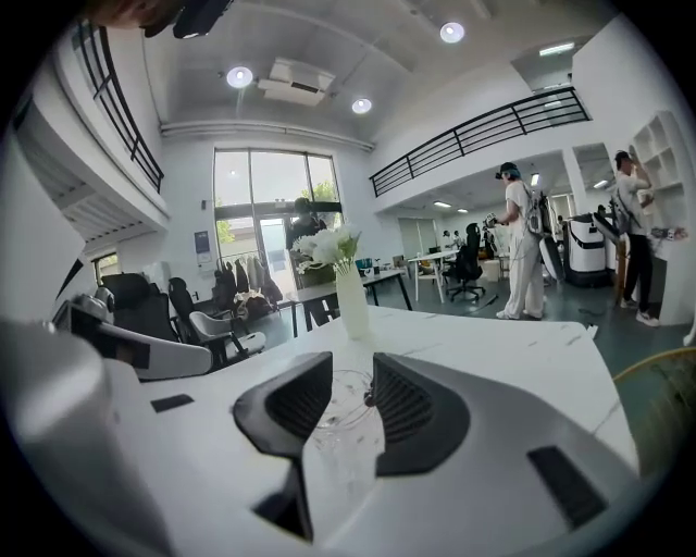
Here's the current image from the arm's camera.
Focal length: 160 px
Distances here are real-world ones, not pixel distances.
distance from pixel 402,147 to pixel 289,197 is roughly 3.5 m
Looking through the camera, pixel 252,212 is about 3.4 m away.
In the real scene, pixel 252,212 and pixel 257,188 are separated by 0.7 m, point to point.
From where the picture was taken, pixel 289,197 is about 4.0 m away.
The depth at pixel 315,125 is 3.8 m.
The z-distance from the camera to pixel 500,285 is 2.3 m.
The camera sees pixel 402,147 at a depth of 3.9 m.
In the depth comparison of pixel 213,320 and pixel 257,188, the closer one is pixel 213,320.
